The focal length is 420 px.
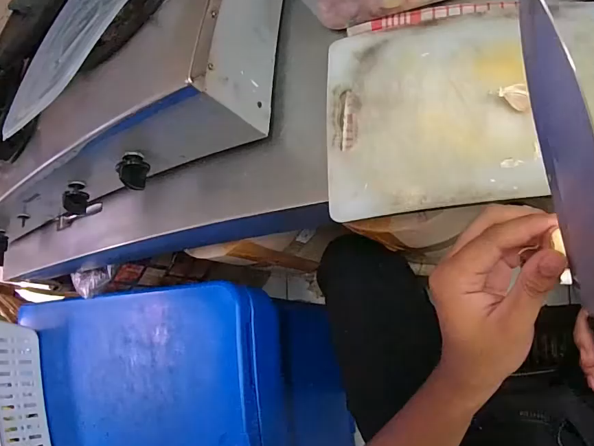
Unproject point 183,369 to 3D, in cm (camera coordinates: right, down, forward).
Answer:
(-20.4, 23.5, 67.1)

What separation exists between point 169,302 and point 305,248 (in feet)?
0.875

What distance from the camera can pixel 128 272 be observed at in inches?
32.87

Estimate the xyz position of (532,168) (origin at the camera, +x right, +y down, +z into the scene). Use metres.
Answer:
(0.211, -0.057, 0.342)

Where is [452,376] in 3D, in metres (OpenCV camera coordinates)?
(0.100, 0.101, 0.250)

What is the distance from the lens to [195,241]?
0.671 meters

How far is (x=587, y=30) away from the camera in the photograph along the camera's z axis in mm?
335

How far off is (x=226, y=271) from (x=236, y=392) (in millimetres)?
510

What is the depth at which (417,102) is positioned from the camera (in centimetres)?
40.8

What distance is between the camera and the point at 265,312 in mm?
712

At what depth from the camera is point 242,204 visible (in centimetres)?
57.9

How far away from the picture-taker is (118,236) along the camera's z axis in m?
0.675

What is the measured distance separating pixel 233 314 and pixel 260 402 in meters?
0.148

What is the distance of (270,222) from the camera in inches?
25.83

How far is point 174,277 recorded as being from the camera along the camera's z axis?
0.951 meters
